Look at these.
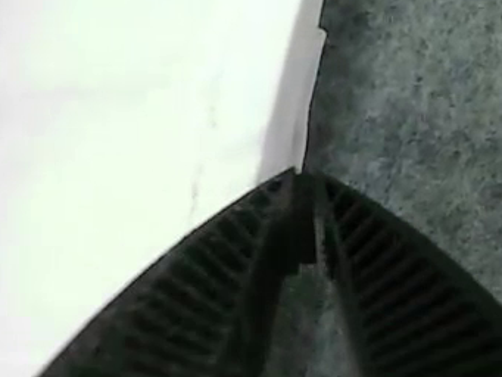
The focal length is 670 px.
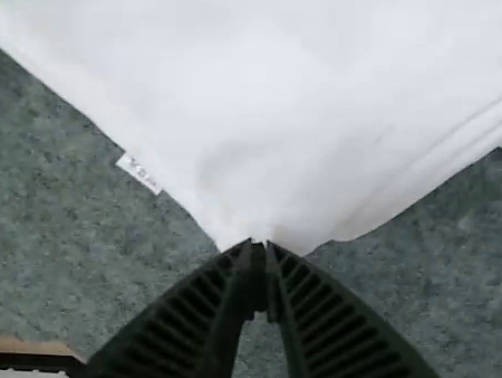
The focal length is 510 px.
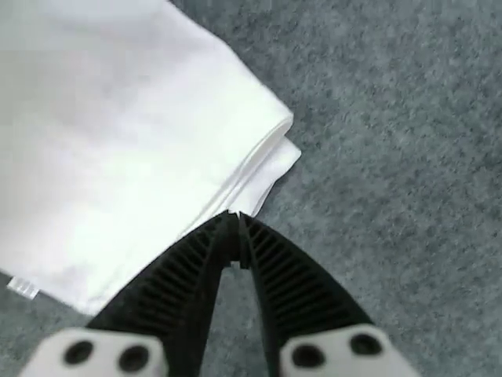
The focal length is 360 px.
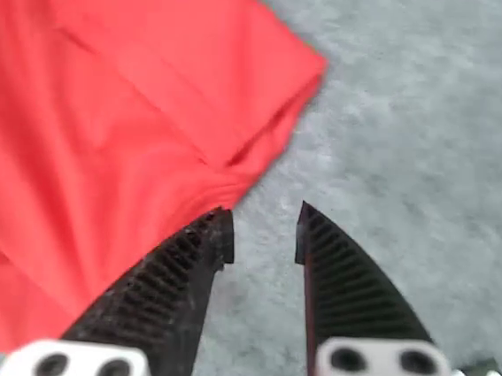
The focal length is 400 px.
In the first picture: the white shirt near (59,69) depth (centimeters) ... 14
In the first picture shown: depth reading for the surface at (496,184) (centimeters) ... 15
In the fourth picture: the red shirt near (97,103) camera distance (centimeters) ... 20
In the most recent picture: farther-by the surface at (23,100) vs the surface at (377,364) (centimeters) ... 12
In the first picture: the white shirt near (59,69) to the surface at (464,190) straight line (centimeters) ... 9
